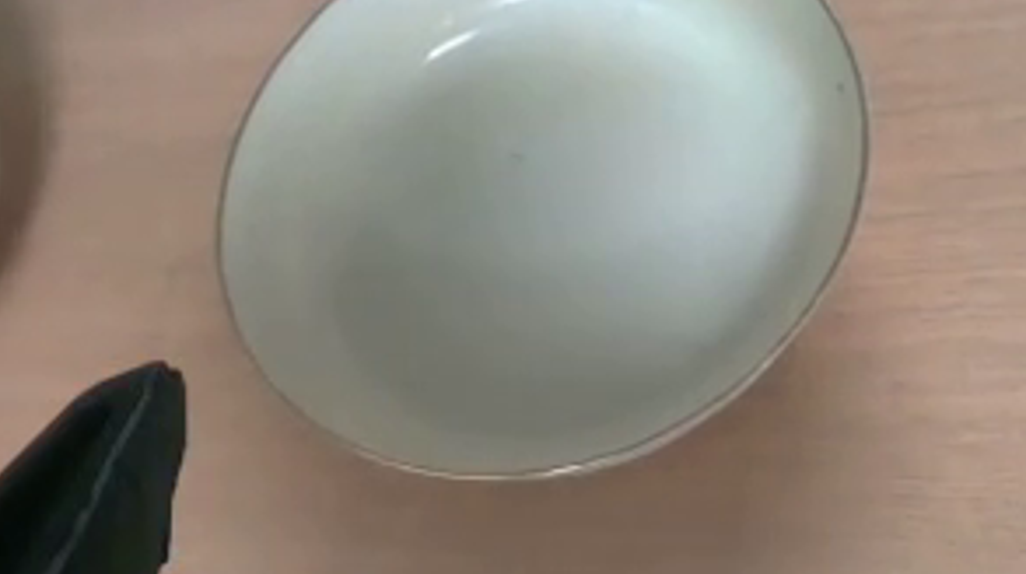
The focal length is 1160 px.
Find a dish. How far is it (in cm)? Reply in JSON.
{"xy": [548, 180], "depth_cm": 26.5}
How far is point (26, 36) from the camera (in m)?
0.325
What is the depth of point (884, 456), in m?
0.223
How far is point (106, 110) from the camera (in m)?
0.306
